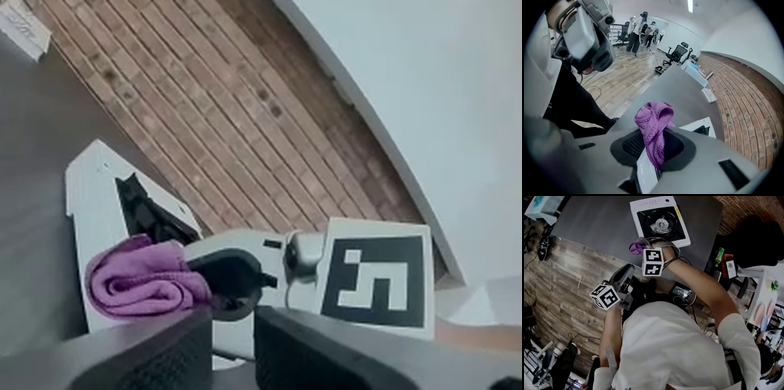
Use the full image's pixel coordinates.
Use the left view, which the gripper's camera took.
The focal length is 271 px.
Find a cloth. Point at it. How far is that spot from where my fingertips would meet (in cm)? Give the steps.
Where the fingertips would meet: at (250, 303), depth: about 11.0 cm
Cloth: at (142, 275), depth: about 17.1 cm
Forward = object depth - fingertip depth = 17.1 - 11.0 = 6.1 cm
Right of the fingertips: about -6.7 cm
Down from the fingertips: about 1.2 cm
Straight-line distance = sqrt(forward^2 + right^2 + down^2) = sqrt(6.1^2 + (-6.7)^2 + 1.2^2) = 9.1 cm
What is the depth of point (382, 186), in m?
0.973
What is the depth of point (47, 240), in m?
0.285
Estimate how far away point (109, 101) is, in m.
0.866
